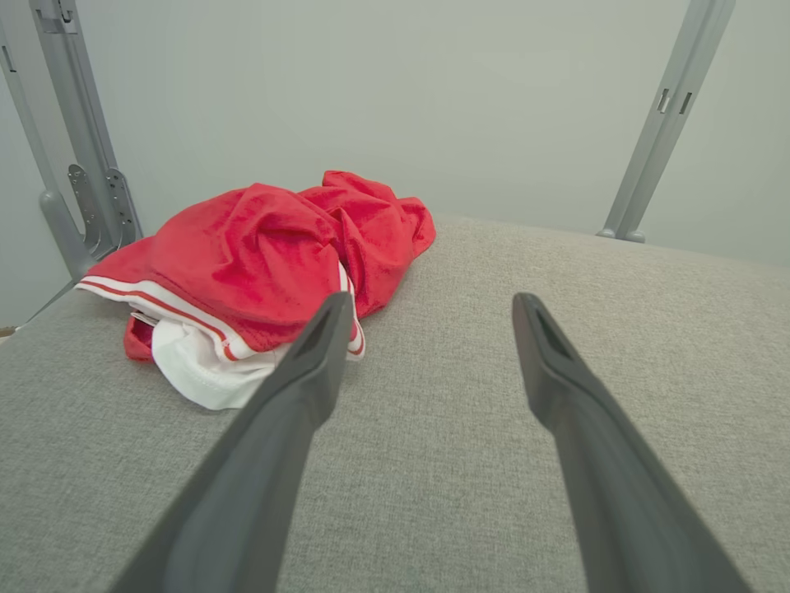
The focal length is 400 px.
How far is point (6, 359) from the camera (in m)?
0.22
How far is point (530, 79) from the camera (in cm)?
61.7
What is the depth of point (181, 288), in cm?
21.1
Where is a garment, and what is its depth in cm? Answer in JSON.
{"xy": [231, 277], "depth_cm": 22.5}
